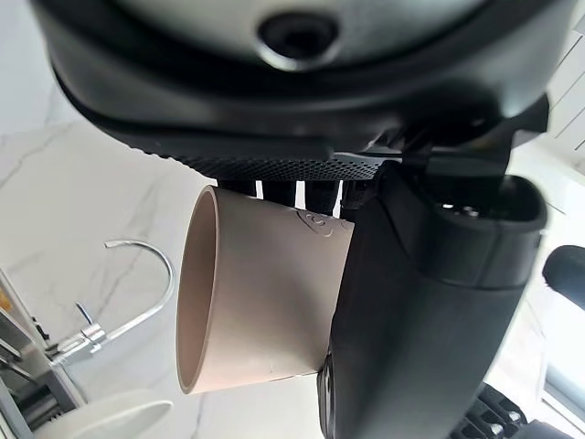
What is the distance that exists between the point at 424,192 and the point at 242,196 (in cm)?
7.0

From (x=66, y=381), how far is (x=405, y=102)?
65.6 centimetres

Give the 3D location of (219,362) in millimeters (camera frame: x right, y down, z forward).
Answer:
(-27, 41, 87)

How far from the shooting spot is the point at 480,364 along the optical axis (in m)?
0.06

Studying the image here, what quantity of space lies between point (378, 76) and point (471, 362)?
0.06 m

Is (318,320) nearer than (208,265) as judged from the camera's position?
Yes

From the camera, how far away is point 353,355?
0.07 meters

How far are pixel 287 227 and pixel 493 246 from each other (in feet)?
0.22

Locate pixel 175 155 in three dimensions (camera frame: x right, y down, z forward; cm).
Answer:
(-3.0, -1.7, 6.3)

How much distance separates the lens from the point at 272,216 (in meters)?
0.10

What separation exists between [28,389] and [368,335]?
1.988ft

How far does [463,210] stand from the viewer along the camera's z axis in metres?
0.05

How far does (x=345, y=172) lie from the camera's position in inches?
3.90

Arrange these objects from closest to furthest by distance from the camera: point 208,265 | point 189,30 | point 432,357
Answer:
point 189,30 < point 432,357 < point 208,265

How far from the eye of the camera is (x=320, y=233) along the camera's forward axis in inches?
4.29

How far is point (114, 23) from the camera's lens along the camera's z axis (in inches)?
1.61

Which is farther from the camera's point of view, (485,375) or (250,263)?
(250,263)

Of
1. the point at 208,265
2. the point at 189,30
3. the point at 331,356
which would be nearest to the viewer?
the point at 189,30

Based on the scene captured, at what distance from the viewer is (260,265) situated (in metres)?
0.09

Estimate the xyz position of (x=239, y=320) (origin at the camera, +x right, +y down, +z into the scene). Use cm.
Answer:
(-2.1, 2.8, 8.8)

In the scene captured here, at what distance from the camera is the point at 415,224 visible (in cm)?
5.4

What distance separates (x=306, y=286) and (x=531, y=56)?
0.08 meters
